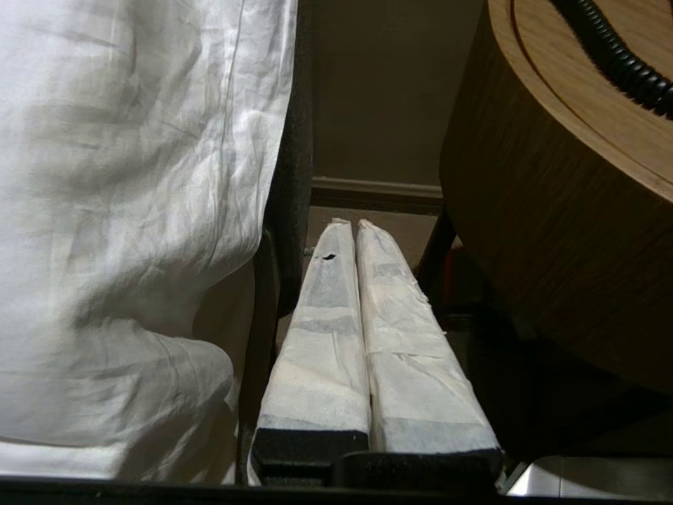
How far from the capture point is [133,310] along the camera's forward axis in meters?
0.192

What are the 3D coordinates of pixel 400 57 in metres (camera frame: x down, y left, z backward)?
(-0.278, -0.092, -0.660)

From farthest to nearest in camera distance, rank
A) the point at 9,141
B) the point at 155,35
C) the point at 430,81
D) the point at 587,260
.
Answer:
the point at 430,81 > the point at 587,260 > the point at 155,35 > the point at 9,141

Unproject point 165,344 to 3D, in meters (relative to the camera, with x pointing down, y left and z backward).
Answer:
(0.043, 0.080, -0.212)

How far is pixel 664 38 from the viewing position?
300 millimetres

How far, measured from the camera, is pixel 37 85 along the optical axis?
0.163 metres

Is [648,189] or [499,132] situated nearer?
[648,189]

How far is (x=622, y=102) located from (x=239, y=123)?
21.8cm

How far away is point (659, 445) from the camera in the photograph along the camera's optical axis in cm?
72.2

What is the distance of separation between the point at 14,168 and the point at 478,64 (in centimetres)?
28.7

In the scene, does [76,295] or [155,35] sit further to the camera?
[155,35]

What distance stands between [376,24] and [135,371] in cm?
57.2

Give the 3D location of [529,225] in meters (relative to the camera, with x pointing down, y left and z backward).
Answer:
(-0.018, -0.126, -0.306)

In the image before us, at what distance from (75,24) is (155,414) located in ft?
0.531

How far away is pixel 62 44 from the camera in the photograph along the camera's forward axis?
0.561ft

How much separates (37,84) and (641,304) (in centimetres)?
32.2

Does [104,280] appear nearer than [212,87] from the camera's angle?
Yes

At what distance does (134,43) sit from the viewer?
0.198 metres

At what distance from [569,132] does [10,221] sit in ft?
0.852

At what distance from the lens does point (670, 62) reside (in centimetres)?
28.7

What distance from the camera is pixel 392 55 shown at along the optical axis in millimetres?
657

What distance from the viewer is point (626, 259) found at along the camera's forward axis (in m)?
0.262

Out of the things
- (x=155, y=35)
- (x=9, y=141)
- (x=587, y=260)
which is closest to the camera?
(x=9, y=141)
